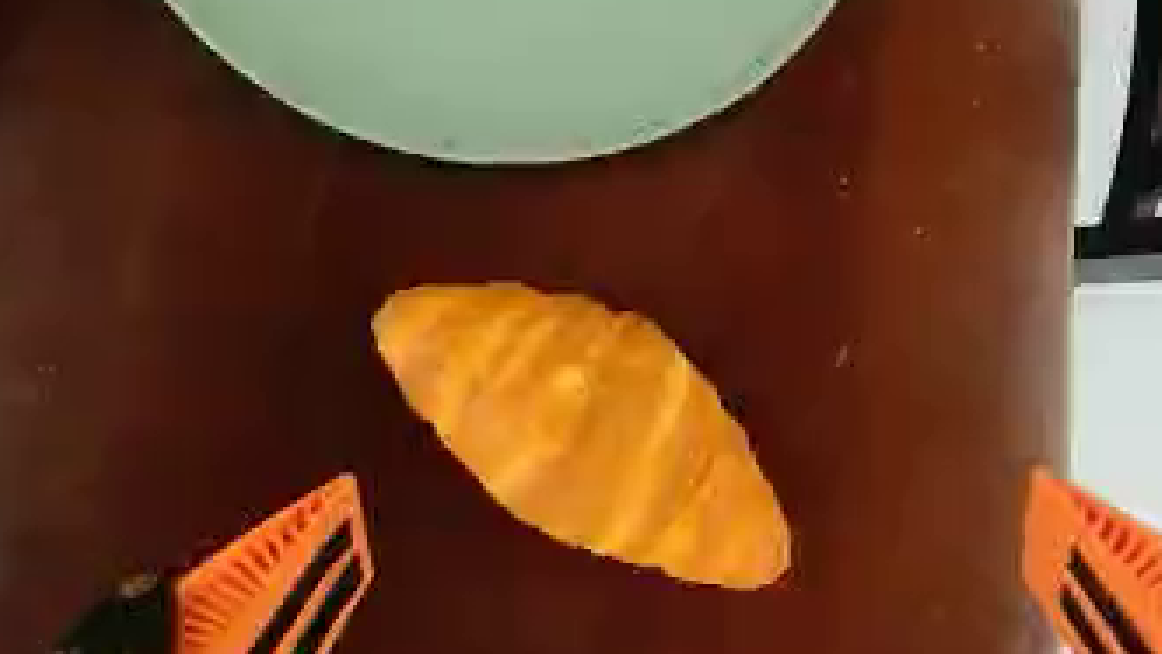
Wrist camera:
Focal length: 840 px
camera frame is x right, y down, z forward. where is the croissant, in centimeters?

-3.6, 2.9, 22.9

